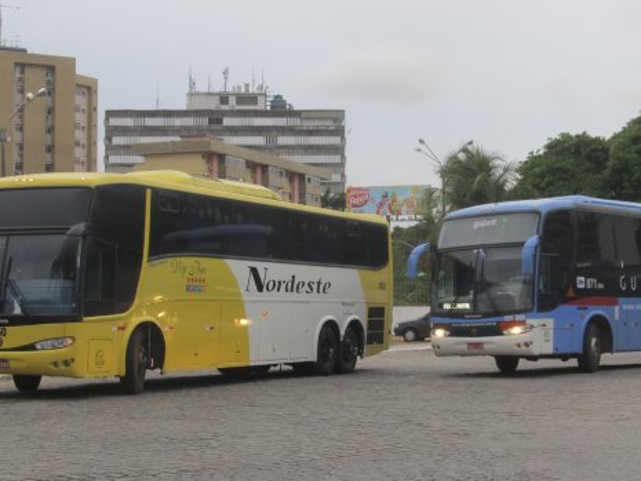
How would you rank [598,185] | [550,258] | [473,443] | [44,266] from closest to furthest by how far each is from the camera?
[473,443], [44,266], [550,258], [598,185]

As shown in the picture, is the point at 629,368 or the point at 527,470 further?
the point at 629,368

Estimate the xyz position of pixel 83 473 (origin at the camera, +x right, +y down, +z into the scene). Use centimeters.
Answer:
(-207, 204, 1104)

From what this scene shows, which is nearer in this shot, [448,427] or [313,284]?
[448,427]

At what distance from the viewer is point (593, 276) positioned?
26.2 meters

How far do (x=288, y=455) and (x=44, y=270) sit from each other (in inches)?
307

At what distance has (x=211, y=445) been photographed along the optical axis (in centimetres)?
1307

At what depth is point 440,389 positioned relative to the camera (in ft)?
70.4

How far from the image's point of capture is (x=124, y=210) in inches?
780

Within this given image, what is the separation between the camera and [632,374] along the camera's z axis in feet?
86.4

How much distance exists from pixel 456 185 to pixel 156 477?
43814 mm

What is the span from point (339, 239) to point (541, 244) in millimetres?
4616

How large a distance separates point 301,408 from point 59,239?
4.50 metres

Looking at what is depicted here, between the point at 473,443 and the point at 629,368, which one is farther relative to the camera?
the point at 629,368

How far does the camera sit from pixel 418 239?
64645mm

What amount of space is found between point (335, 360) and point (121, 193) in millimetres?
8703

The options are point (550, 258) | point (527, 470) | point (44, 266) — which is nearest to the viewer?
point (527, 470)

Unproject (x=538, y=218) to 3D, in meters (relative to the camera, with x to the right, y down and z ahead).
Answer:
(4.34, -0.44, 24.95)

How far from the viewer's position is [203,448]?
1283cm

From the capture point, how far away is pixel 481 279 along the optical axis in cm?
2510

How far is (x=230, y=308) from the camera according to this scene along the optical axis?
23.0m

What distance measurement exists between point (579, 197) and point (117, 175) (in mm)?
11038

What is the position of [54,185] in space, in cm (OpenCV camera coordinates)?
(-407, -84, 1934)
